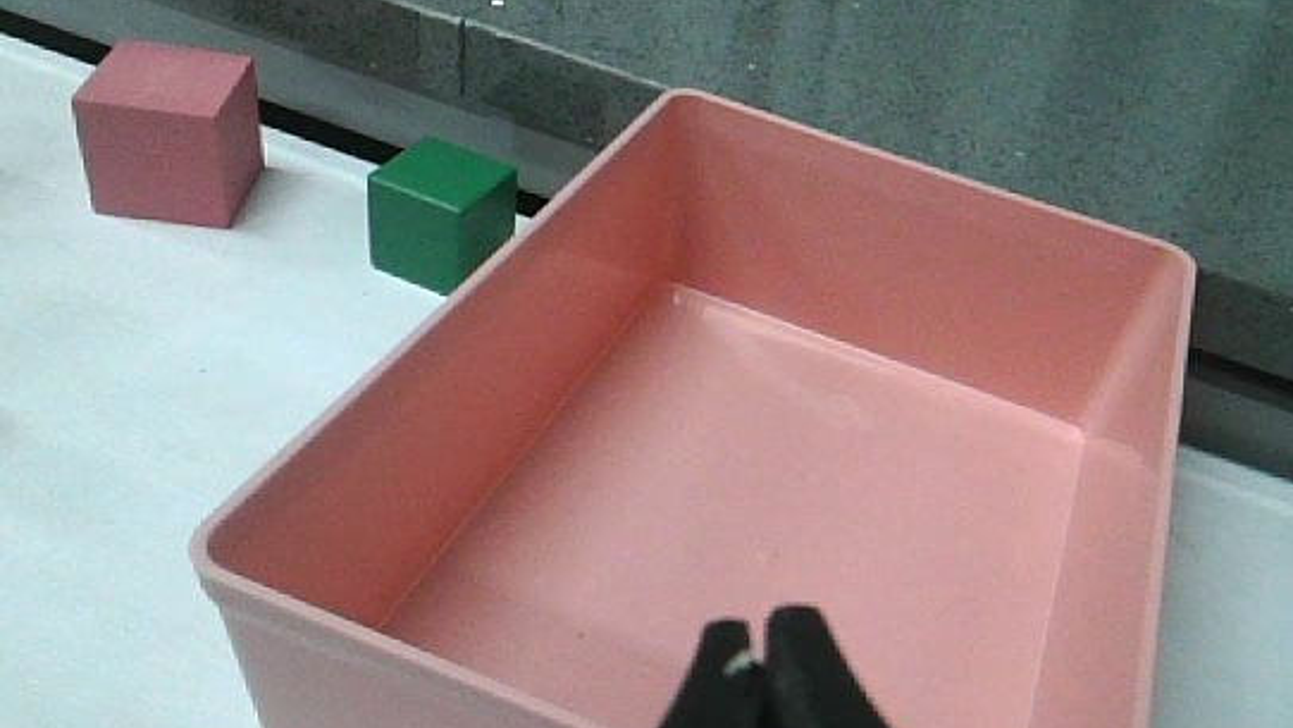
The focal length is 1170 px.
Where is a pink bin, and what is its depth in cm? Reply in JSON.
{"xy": [781, 364], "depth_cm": 54.7}
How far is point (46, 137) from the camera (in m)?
0.58
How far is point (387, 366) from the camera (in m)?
0.35
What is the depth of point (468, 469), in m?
0.42
